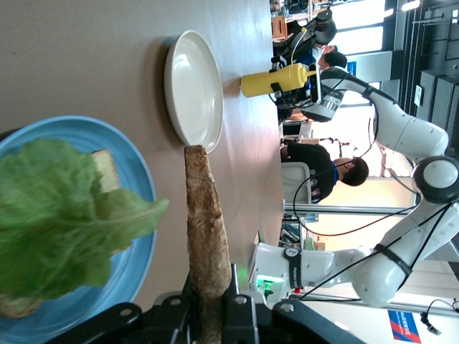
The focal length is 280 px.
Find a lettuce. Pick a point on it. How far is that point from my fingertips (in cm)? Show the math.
Where the fingertips would meet: pixel (214, 280), depth ≈ 16.4 cm
Lettuce: pixel (62, 228), depth ≈ 21.3 cm
Forward = object depth − fingertip depth = 21.3 − 16.4 = 4.9 cm
Right of the fingertips ≈ -12.0 cm
Down from the fingertips ≈ -2.0 cm
Total distance = √(forward² + right² + down²) = √(4.9² + (-12.0)² + (-2.0)²) = 13.1 cm
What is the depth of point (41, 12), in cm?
23.9
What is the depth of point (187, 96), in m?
0.485
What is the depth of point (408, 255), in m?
0.766
